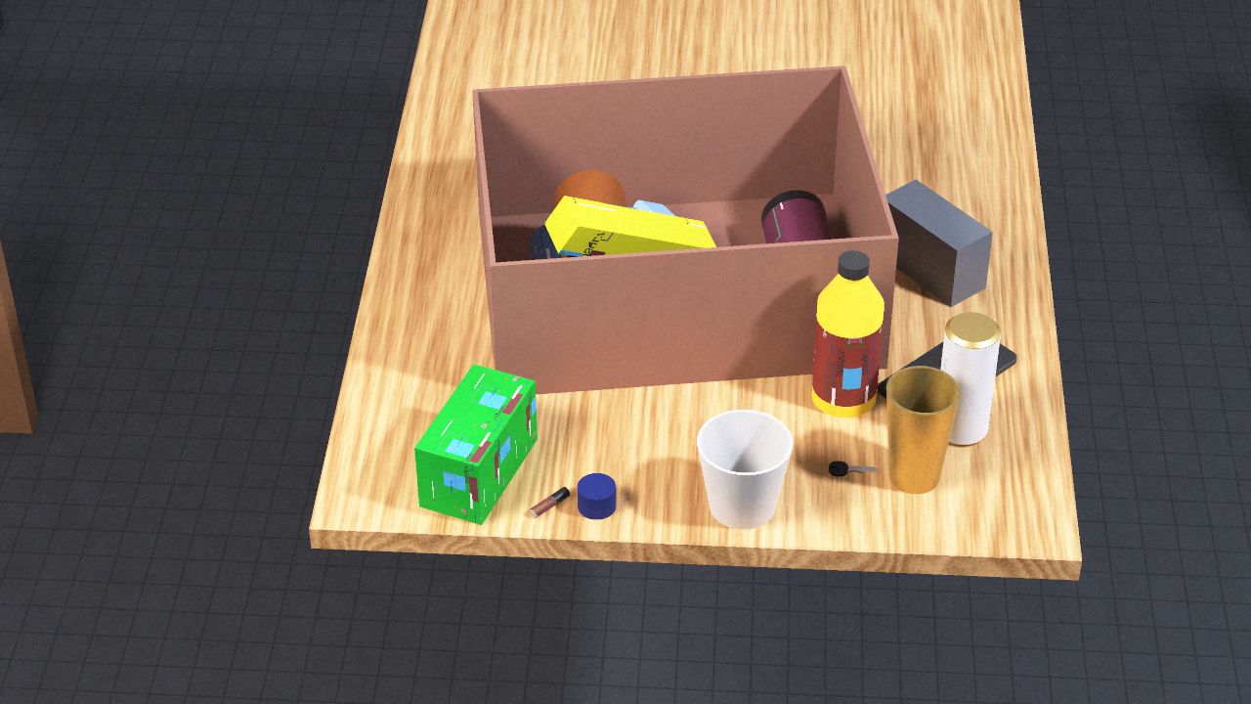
1. Checking: how far is the box located at (476, 444) from my camera right now, in metres? Tell me briefly.
I'd say 2.29 meters.
2. Looking at this photo, what's the depth of the cup located at (919, 425), in metres? Tell me briefly.
The camera is 2.28 meters from the cup located at (919, 425).
3. The battery located at (549, 502) closer than 1.5 meters to the lens? Reply YES or NO.
NO
4. Could you estimate how much farther the spot at pixel (716, 614) is from the camera than the spot at pixel (732, 214), in metres? Tell me briefly.
It's 0.78 meters deeper.
